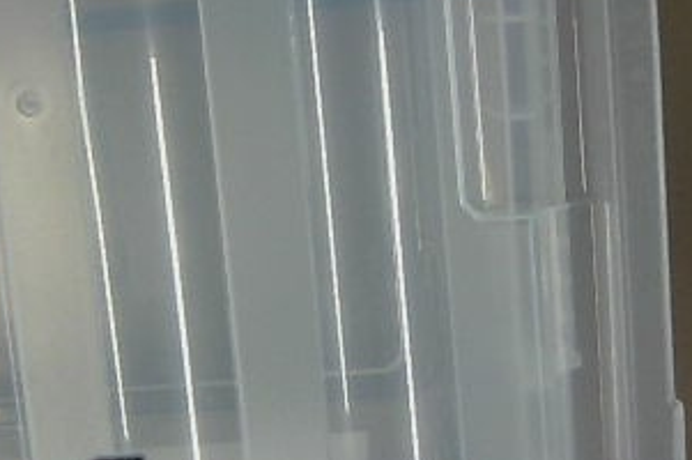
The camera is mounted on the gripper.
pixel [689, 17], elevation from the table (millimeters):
0
